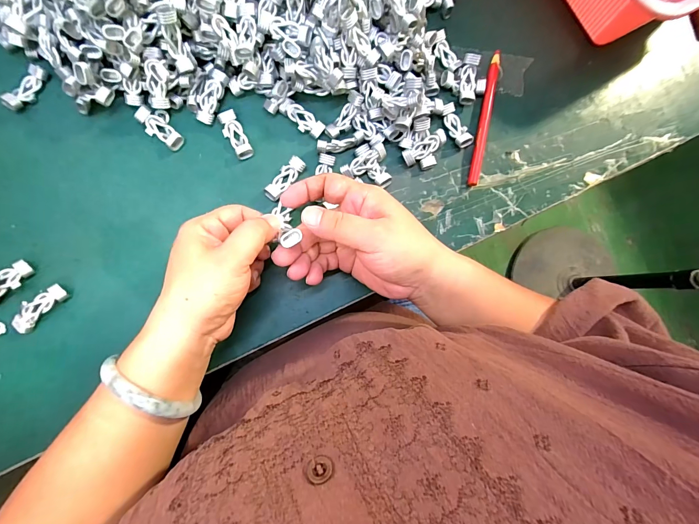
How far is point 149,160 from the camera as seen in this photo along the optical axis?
297mm

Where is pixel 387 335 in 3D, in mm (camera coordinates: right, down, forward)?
(25, 50, 225)

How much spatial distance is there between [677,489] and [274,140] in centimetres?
33.3

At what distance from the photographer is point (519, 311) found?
26.0 cm

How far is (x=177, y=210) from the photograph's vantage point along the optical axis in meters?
0.295

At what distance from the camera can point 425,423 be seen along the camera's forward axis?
0.532 ft

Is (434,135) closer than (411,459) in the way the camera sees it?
No

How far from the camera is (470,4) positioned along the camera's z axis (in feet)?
1.138

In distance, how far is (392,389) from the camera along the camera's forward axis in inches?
7.14

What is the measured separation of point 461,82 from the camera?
0.326m

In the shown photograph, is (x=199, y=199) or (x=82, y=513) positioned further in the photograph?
(x=199, y=199)

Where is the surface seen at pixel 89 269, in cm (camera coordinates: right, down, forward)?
(-22.5, 0.6, 28.2)

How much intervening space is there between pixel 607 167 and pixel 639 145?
0.142ft

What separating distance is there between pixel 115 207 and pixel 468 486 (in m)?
0.331

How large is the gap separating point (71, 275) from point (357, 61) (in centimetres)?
31.0

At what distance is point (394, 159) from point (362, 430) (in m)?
0.241

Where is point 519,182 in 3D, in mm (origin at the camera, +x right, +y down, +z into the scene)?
(166, -78, 330)

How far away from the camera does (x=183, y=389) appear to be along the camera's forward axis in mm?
222

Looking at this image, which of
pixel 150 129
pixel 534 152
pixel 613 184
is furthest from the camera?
pixel 613 184

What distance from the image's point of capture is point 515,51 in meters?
0.344

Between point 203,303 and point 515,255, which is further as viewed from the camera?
point 515,255

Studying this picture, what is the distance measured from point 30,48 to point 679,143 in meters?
0.625

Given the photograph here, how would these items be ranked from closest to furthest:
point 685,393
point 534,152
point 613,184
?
point 685,393
point 534,152
point 613,184
